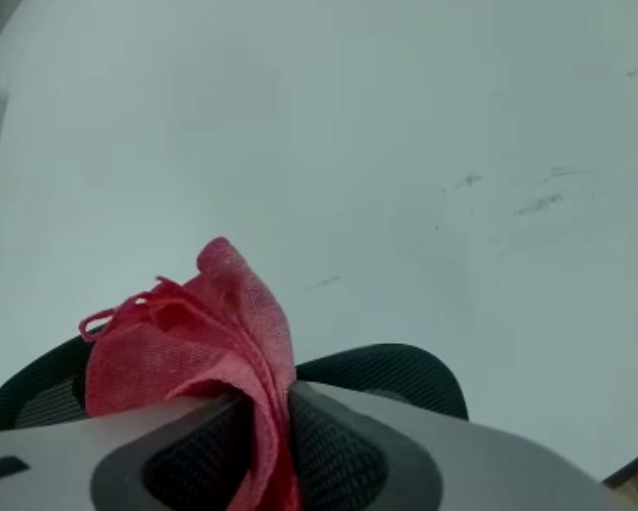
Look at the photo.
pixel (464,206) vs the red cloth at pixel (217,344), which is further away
pixel (464,206)
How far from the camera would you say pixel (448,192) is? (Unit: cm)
about 38.8 cm
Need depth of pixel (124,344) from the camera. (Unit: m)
about 0.105 m
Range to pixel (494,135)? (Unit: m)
about 0.364 m
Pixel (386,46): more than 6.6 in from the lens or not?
yes
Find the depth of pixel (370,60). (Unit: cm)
about 36.7 cm
